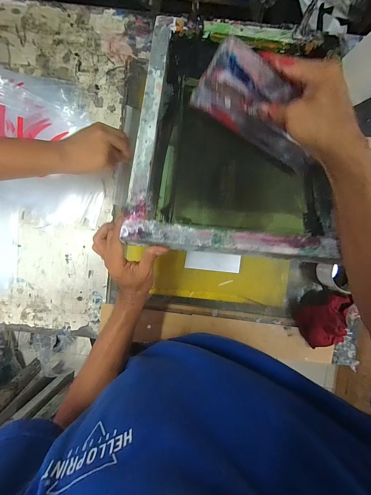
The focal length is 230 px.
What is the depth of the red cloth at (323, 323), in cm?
49.4
